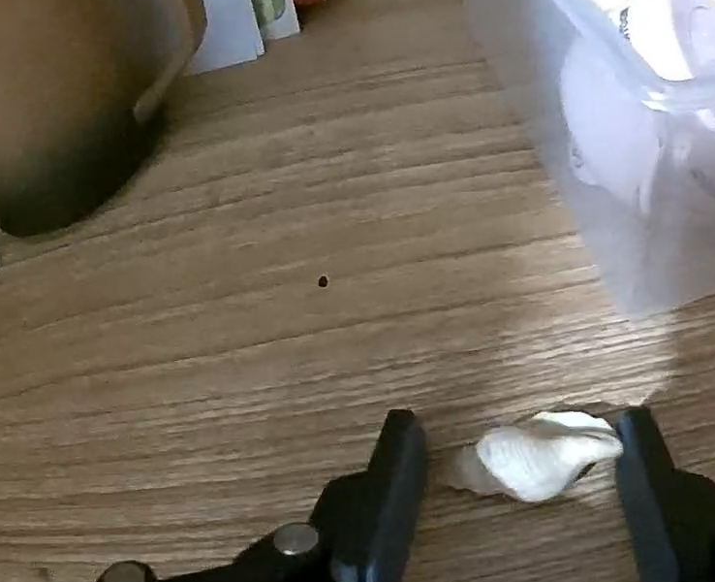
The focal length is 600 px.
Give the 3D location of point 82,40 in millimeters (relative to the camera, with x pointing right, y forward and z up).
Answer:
(-92, 164, 76)

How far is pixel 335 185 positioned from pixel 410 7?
0.115 metres

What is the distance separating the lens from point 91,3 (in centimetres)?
16.1

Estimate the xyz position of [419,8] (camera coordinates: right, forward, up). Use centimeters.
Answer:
(2.2, 24.3, 12.4)

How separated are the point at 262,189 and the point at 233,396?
0.072 meters

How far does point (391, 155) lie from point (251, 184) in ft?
0.155

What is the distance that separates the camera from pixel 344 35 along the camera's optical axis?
239 mm

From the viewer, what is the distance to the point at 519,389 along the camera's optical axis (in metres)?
0.131

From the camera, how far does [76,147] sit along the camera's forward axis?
182 mm

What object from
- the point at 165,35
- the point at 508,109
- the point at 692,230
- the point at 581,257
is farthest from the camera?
the point at 165,35

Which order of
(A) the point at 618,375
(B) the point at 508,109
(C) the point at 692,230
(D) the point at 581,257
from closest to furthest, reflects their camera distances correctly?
(C) the point at 692,230, (A) the point at 618,375, (D) the point at 581,257, (B) the point at 508,109

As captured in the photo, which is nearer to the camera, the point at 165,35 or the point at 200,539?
the point at 200,539

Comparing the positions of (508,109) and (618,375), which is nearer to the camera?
(618,375)

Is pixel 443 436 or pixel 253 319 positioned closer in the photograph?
pixel 443 436

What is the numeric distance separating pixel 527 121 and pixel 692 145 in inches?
3.70

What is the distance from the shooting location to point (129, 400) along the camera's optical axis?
15.5 centimetres

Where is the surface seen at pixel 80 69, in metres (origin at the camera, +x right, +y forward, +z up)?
(-0.093, 0.168, 0.067)

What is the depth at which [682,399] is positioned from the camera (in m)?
0.119

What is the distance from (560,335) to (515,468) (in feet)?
0.136

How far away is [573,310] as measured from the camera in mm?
139

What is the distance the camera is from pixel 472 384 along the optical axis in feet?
0.442

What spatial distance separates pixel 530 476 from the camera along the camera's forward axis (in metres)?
0.107

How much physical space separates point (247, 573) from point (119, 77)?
16.7cm
